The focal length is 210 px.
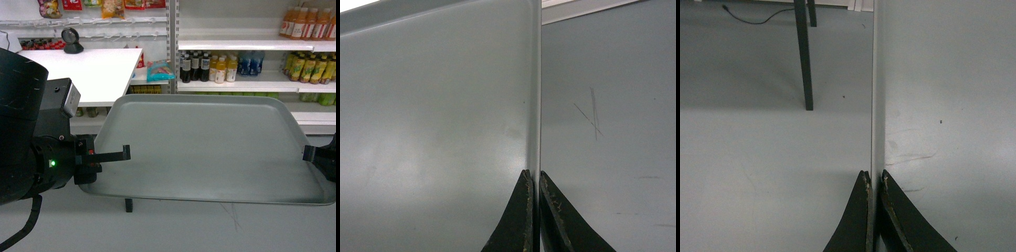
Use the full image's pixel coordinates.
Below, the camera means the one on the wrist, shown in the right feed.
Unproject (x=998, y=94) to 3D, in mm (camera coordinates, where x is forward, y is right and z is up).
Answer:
(123, 85, 21)

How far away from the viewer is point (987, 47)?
0.429 ft

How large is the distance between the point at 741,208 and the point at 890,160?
934mm

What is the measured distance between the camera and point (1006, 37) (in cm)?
13.4

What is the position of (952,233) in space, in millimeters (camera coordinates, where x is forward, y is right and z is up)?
(99, 47, -49)

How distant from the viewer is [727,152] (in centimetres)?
94.7

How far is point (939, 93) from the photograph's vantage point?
12.0 centimetres

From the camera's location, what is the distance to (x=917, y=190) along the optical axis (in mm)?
100

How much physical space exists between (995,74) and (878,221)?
110 millimetres

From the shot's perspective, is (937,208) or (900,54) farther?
(900,54)

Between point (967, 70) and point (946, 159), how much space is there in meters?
0.056

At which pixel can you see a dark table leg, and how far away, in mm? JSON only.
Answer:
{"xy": [805, 58], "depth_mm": 837}

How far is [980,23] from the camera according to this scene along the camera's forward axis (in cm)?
13.6

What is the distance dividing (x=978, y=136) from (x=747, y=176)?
96.5 cm

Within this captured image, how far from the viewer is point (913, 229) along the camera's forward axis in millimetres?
65

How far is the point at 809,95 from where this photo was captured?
3.204 feet

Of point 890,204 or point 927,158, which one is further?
point 927,158

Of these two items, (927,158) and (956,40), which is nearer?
(927,158)
